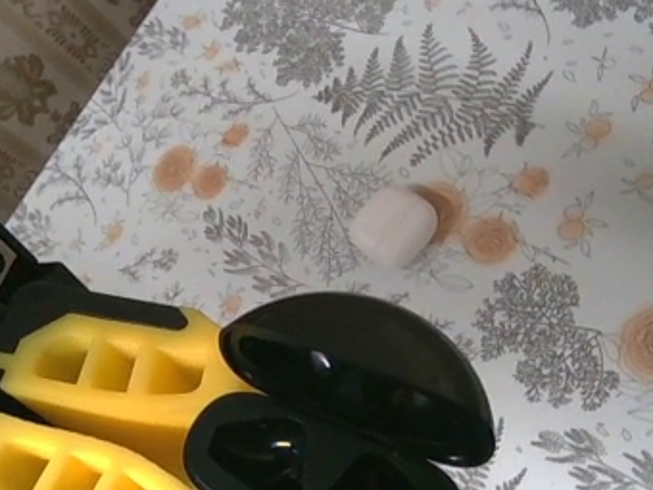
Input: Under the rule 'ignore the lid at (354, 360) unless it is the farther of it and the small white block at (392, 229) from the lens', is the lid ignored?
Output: Yes
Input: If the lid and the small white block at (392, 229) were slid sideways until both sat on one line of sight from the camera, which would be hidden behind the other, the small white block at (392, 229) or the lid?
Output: The small white block
